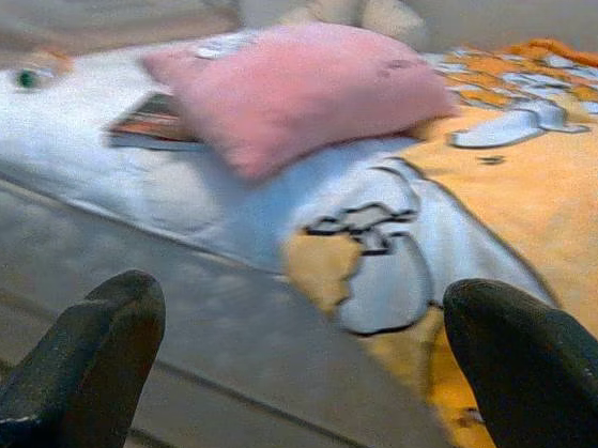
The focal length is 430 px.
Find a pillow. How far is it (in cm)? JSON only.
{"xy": [297, 91], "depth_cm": 47.6}
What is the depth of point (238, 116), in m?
0.461
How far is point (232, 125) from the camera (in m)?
0.459
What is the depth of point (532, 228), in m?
0.400
